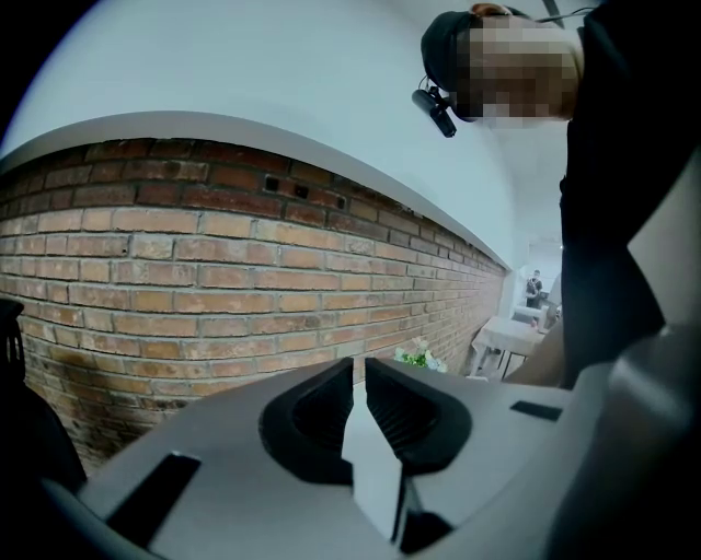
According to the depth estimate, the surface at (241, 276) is 0.345 meters from the camera.
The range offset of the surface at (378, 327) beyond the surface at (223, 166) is 0.326 meters.
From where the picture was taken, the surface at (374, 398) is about 0.095 meters away.
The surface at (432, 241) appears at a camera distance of 0.744 meters.
